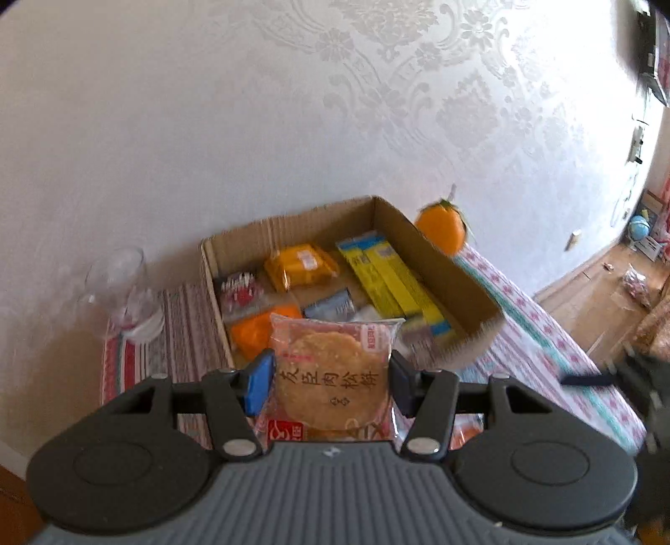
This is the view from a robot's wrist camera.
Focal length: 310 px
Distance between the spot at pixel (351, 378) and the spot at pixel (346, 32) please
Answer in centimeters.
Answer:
Approx. 37.2 cm.
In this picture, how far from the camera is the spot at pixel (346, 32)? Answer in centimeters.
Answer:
Approx. 28.5 cm.
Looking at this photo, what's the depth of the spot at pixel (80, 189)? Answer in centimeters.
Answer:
Approx. 25.7 cm.
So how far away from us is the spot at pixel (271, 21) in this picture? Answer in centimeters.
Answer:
Approx. 24.6 cm.
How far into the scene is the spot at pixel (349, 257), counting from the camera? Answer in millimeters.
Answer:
Approx. 394 mm.
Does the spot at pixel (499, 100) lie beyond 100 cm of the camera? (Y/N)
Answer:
N.
